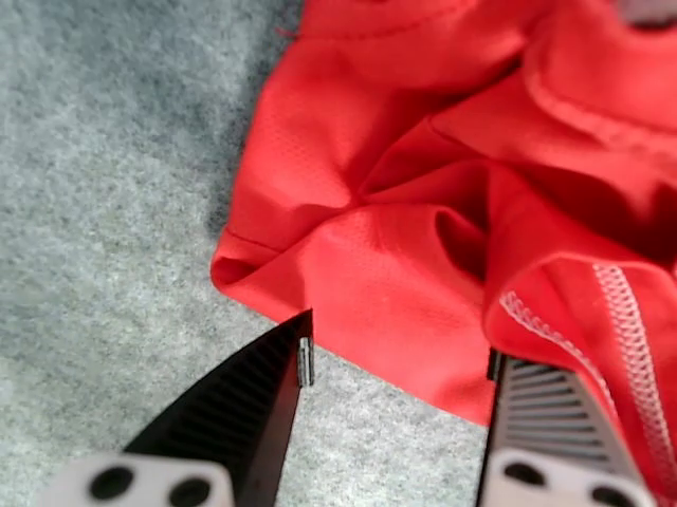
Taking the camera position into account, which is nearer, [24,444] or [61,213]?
[61,213]

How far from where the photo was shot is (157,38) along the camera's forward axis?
4.11 inches

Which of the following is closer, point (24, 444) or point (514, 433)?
point (514, 433)

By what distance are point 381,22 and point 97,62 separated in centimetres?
6.3

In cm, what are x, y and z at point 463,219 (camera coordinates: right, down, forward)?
(3.1, -0.7, 11.2)

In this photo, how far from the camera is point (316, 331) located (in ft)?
0.463

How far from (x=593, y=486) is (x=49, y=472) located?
0.215 metres

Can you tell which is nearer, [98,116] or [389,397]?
[98,116]

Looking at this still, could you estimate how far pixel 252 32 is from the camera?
10.3 cm

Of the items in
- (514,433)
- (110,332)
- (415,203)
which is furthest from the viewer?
(110,332)

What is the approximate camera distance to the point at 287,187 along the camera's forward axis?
0.114 meters

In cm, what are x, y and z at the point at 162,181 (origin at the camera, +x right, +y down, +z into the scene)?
(-4.3, -1.8, 12.4)

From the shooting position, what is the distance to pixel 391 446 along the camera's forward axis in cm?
18.0

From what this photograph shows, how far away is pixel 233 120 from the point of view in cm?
11.4

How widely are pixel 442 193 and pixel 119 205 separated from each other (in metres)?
0.084

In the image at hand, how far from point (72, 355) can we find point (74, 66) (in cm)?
9.7

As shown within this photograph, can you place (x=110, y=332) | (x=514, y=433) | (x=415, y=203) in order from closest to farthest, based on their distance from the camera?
(x=514, y=433) < (x=415, y=203) < (x=110, y=332)

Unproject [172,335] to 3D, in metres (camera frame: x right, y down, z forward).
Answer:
(-0.050, 0.027, 0.154)

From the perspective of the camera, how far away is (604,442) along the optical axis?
0.263 ft

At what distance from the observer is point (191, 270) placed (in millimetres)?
139

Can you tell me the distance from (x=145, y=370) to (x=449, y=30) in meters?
0.138

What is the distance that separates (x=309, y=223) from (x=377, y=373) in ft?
0.187

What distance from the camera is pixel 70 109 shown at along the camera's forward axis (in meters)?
0.114
